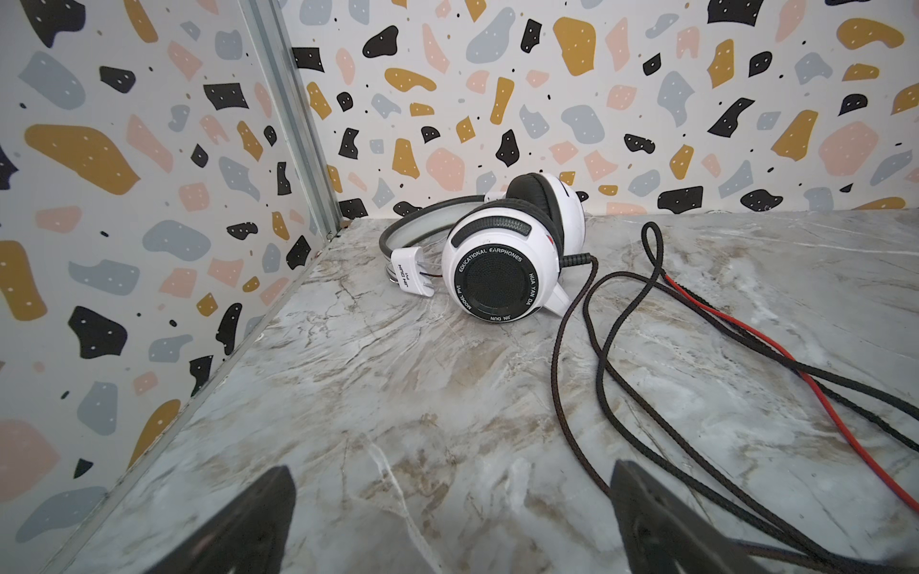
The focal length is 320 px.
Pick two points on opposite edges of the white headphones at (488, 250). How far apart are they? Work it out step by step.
Physical size ≈ 18.2 cm
Edge pixels: (390, 262), (584, 239)
Size in the image = √((584 - 390)² + (262 - 239)²) = 195 px
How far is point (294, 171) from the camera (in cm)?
47.0
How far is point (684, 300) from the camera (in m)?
0.30
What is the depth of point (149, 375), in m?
0.29
